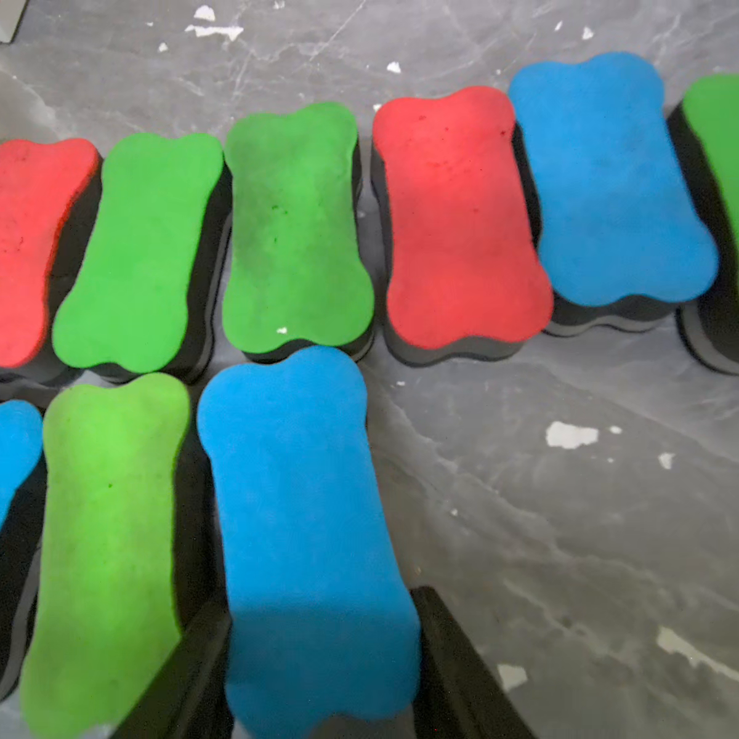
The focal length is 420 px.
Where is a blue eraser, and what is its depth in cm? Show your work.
Pixel: (302, 499)
Edges: (222, 552), (388, 534)
Apparent span = sqrt((388 - 222)**2 + (552 - 534)**2) = 167 px
True span ~ 3.4 cm
Distance from the camera = focal length * true span / apparent span = 420 * 3.4 / 167 = 8.6 cm
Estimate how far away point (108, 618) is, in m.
0.086
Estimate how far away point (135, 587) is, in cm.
8.7
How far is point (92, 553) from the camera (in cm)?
9.0
